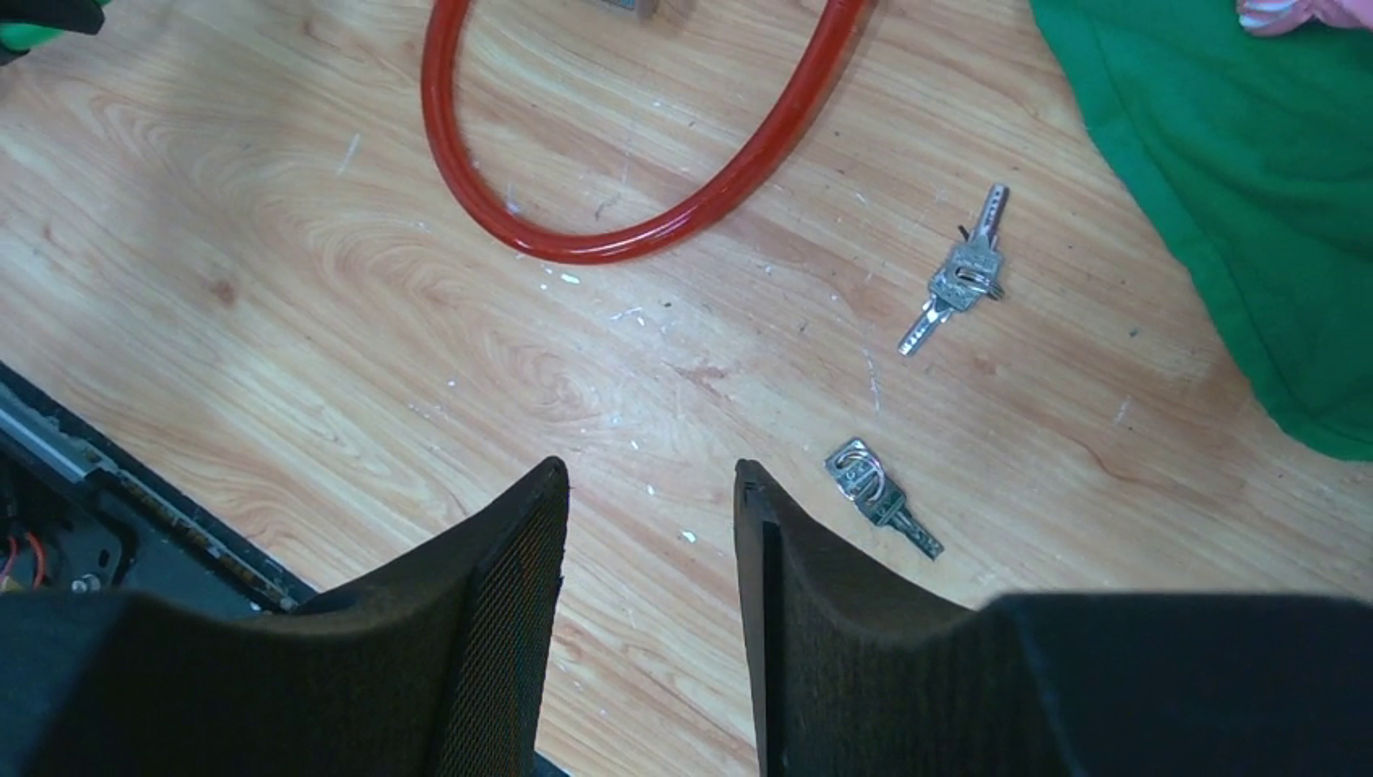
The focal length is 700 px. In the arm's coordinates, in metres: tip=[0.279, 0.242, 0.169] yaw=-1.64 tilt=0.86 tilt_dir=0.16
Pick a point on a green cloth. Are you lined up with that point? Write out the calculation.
Green cloth: at (1228, 114)
Where the gripper would land, going straight down: (760, 418)
Gap right in the image: about 0.160 m
Gap up in the image: about 0.106 m
Image right, in the arm's axes = (cos(yaw), sin(yaw)) = (cos(-1.64), sin(-1.64)) = (-0.069, -0.998)
Image up, in the arm's axes = (-sin(yaw), cos(yaw)) = (0.998, -0.069)
Move = gap right * image right + gap up * image up = 0.160 * (-0.069, -0.998) + 0.106 * (0.998, -0.069) = (0.095, -0.167) m
Goal = tip + move = (0.279, 0.242) + (0.095, -0.167) = (0.374, 0.075) m
Distance to move = sqrt(0.095^2 + (-0.167)^2) = 0.192 m
Lined up (within 0.02 m)? 0.192 >= 0.02, so no
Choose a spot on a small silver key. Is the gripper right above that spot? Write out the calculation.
Small silver key: at (965, 279)
Where the gripper would land, going straight down: (760, 418)
Gap right in the image: about 0.080 m
Gap up in the image: about 0.056 m
Image right, in the arm's axes = (cos(yaw), sin(yaw)) = (cos(-1.64), sin(-1.64)) = (-0.069, -0.998)
Image up, in the arm's axes = (-sin(yaw), cos(yaw)) = (0.998, -0.069)
Move = gap right * image right + gap up * image up = 0.080 * (-0.069, -0.998) + 0.056 * (0.998, -0.069) = (0.050, -0.084) m
Goal = tip + move = (0.279, 0.242) + (0.050, -0.084) = (0.329, 0.158) m
Distance to move = sqrt(0.050^2 + (-0.084)^2) = 0.098 m
Lined up (within 0.02 m)? 0.098 >= 0.02, so no
